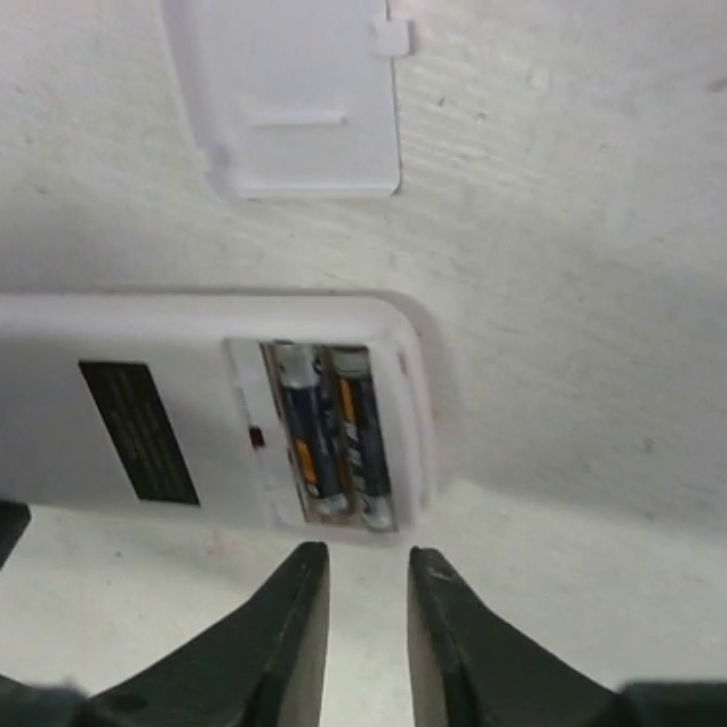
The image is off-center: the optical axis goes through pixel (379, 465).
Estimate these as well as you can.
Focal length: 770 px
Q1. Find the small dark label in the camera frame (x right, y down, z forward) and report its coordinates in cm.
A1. [-5.2, -1.5, 15.8]

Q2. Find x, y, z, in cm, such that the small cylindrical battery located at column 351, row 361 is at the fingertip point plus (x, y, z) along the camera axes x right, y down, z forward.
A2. [-0.2, -3.8, -0.7]

